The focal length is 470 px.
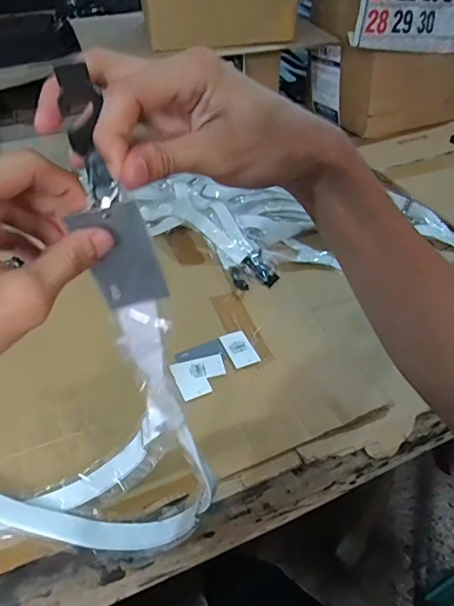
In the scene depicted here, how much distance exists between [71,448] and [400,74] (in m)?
1.17

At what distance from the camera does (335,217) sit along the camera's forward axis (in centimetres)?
28.8

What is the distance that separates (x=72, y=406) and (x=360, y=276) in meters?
0.47

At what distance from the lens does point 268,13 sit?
109.1 cm

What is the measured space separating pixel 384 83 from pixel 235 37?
1.317ft

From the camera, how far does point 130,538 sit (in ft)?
1.51

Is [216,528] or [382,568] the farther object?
[382,568]

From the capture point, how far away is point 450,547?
1272 millimetres

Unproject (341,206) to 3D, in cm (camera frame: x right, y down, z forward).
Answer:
(6.8, -5.7, 28.0)

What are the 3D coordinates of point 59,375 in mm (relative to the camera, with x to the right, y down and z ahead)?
(-234, 101, 656)

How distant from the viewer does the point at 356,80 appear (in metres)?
1.19

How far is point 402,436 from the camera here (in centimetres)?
60.7

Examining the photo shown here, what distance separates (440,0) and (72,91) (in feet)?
3.89

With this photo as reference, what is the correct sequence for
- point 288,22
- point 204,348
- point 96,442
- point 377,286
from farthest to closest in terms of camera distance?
point 288,22
point 204,348
point 96,442
point 377,286

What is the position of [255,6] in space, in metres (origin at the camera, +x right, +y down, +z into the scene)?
(0.066, -0.682, 1.079)

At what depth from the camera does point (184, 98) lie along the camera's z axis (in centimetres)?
22.8

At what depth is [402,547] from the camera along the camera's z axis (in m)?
1.28

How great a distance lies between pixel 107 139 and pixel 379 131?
1370mm

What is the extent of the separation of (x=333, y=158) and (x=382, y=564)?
1.27m

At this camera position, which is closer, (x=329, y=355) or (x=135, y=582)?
(x=135, y=582)

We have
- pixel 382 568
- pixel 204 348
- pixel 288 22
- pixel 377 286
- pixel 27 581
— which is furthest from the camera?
pixel 382 568

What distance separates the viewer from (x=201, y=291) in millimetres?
784
